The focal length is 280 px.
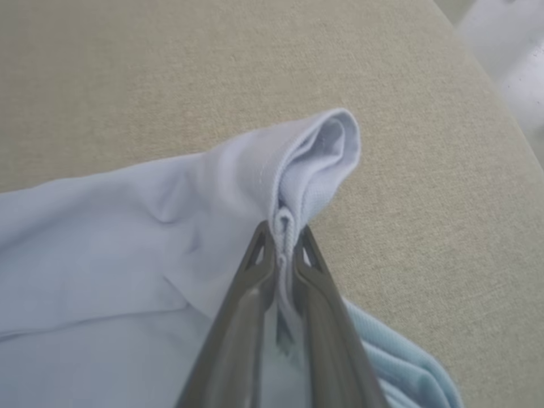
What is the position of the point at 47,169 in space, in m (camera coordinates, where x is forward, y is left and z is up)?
(0.188, 0.153, 0.023)

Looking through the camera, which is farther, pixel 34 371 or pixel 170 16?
pixel 170 16

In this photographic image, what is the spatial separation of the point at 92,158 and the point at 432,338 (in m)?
0.251

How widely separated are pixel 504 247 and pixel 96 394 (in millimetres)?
271

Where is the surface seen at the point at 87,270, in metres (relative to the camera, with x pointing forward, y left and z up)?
(0.161, 0.106, -0.039)

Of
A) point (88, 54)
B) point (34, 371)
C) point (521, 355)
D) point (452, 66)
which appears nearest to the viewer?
point (34, 371)

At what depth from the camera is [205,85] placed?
22.3 cm

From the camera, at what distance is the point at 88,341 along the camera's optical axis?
15.2 cm

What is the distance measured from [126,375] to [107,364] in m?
0.012

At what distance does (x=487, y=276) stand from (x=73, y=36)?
1.246 feet

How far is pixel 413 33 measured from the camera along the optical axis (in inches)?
10.80

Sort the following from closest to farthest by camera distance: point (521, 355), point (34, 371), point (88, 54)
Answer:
point (34, 371)
point (521, 355)
point (88, 54)

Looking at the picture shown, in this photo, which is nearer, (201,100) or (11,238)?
(11,238)

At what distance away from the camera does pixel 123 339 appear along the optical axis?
15.4 cm

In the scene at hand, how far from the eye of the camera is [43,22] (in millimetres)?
248

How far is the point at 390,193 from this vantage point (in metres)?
0.204

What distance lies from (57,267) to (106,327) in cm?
4.6

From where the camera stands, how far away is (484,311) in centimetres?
17.7

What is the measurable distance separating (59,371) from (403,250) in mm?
217

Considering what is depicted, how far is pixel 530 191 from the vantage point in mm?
215

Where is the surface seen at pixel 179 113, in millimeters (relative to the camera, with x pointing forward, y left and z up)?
(211, 69, 68)

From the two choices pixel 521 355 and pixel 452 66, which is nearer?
pixel 521 355

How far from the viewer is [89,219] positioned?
0.556 feet
